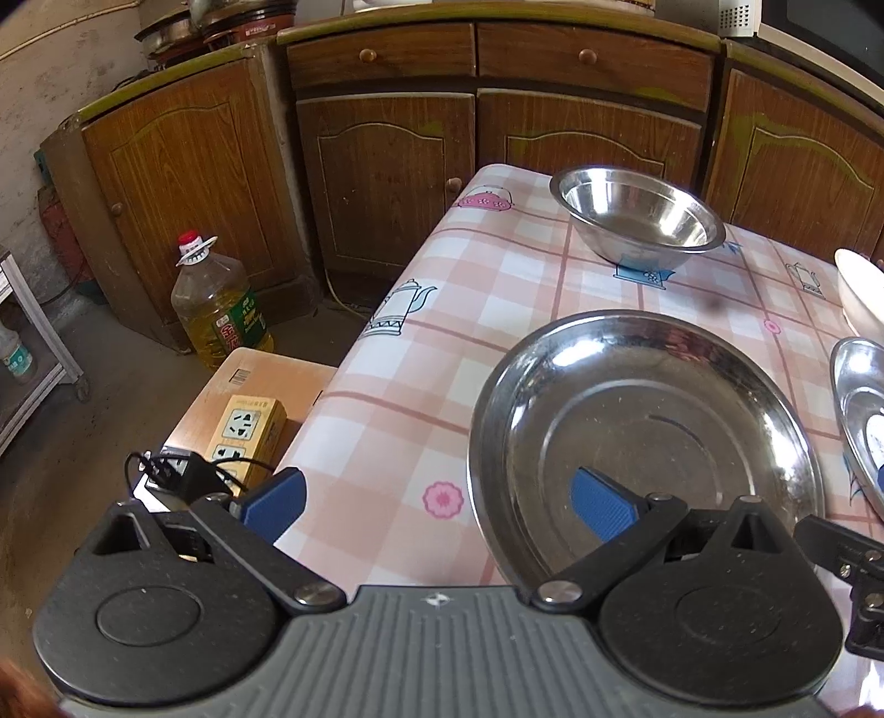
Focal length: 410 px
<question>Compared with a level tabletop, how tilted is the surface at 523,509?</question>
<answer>approx. 39°</answer>
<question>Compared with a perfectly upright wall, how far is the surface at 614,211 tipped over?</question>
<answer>approx. 52°</answer>
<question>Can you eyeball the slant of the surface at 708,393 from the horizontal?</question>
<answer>approx. 32°</answer>
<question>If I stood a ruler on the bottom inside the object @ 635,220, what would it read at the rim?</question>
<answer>approx. 39 mm</answer>
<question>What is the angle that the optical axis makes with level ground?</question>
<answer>approx. 46°</answer>
